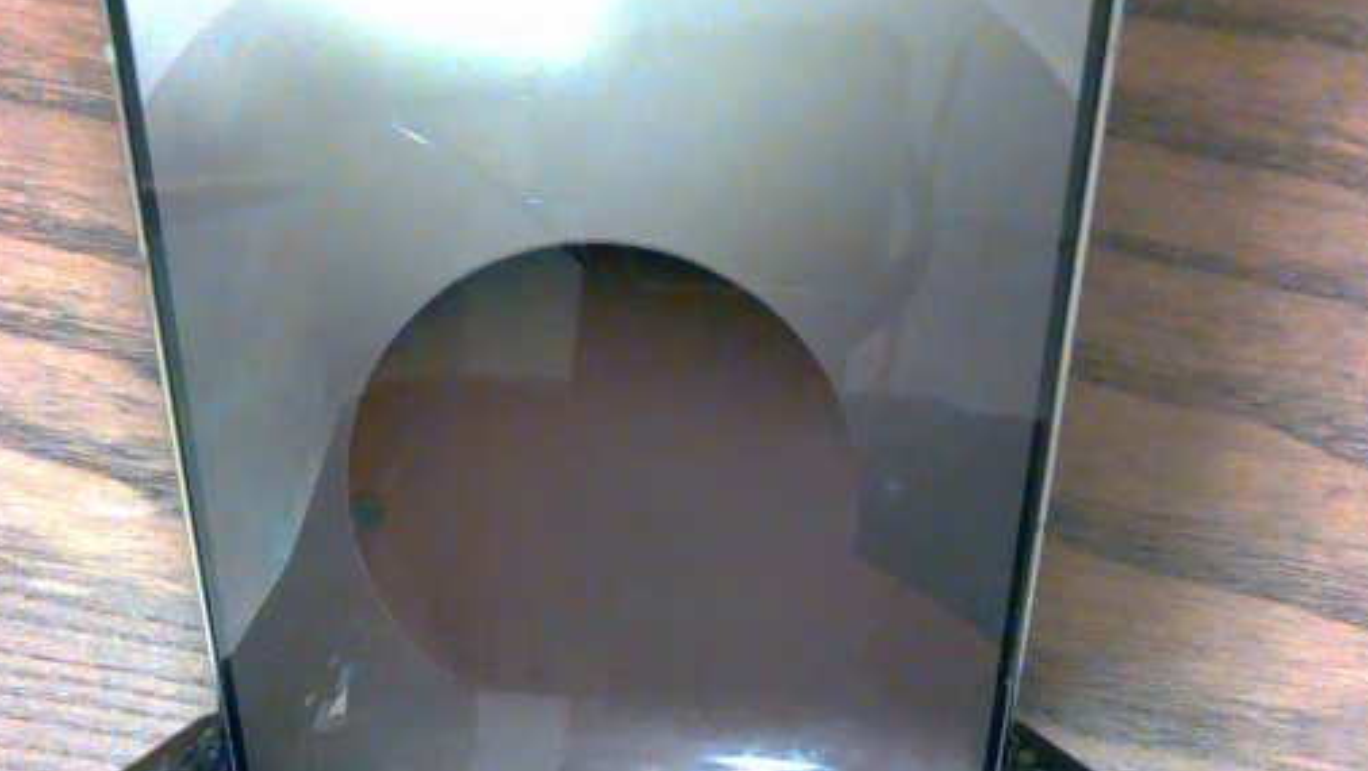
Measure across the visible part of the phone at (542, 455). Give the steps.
True span ≈ 8.3 cm
Edges: (179, 455), (1050, 455)
Apparent span = 1050 - 179 = 871 px
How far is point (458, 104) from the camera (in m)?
0.073
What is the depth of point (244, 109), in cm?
7.4
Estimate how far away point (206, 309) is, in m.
0.080
